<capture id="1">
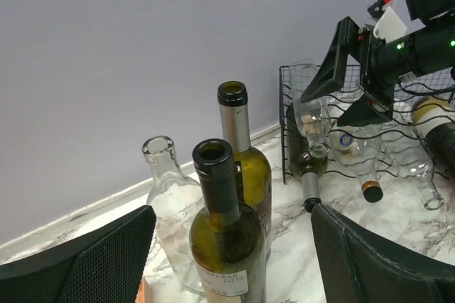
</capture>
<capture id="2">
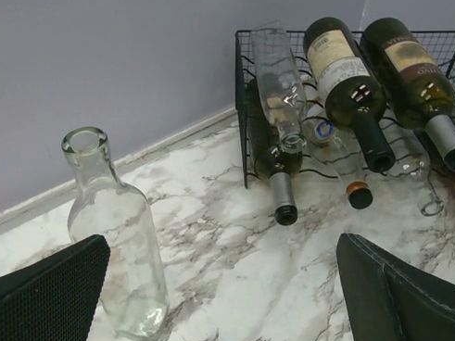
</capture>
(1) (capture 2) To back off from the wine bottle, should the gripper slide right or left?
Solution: left
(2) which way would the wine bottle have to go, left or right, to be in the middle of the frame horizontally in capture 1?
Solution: left
